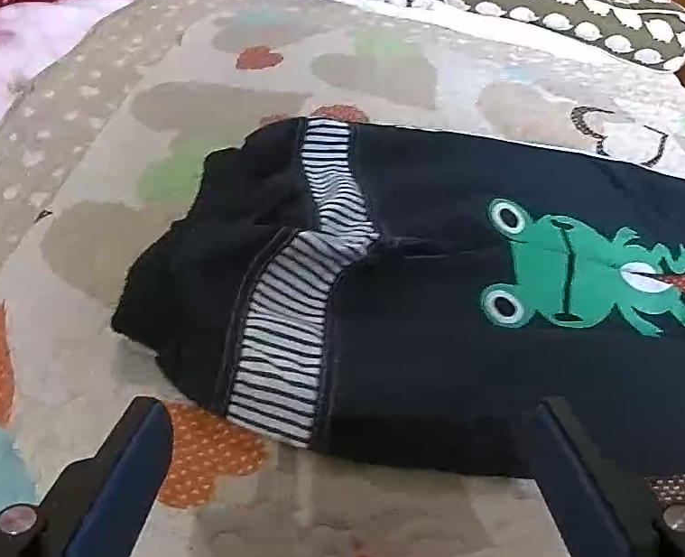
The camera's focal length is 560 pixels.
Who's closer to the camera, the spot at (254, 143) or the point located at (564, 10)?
The spot at (254, 143)

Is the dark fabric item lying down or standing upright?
It is lying down flat.

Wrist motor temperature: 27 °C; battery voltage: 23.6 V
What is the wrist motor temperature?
27 °C

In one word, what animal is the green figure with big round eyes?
Frog

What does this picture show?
A dark fabric item with a green frog design and striped bands lies on a patterned bed cover, with two gripper fingers at the bottom of the view.

